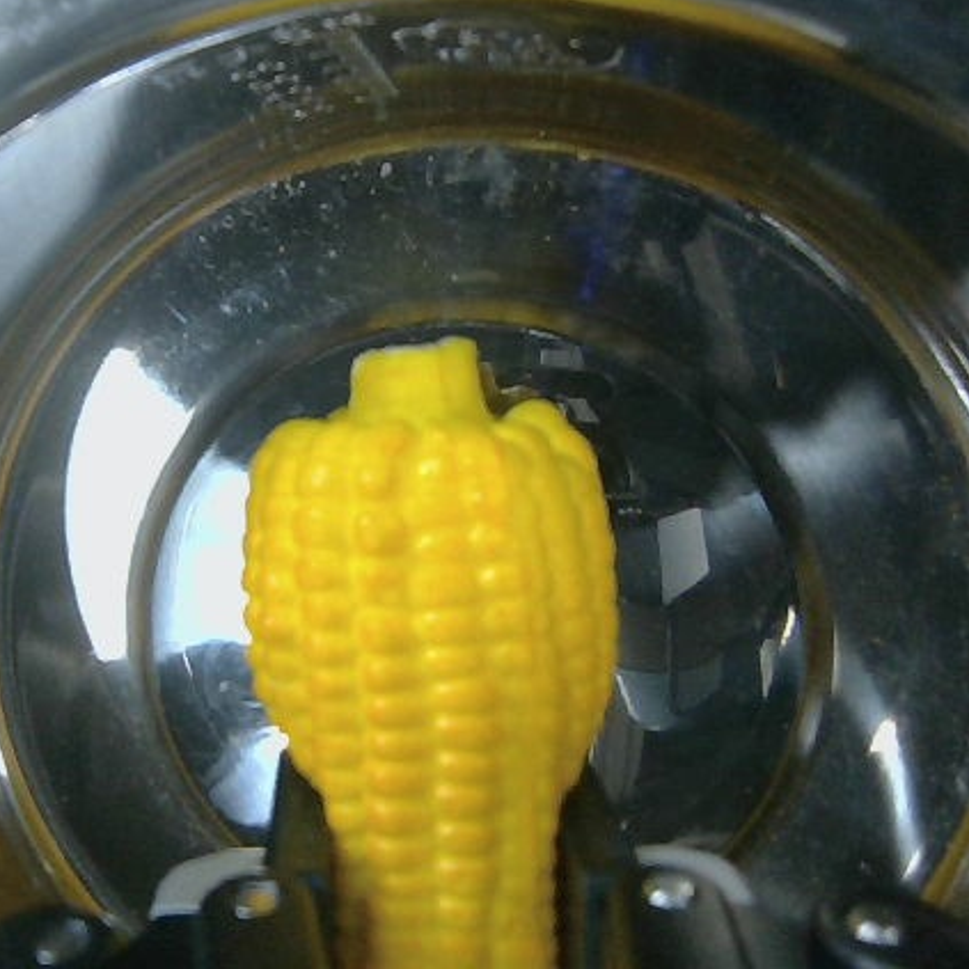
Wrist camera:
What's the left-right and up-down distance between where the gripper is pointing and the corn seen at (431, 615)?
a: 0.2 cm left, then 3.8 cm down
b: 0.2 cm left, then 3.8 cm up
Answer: b
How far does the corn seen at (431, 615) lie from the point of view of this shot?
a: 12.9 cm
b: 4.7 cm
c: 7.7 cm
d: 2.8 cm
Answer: a
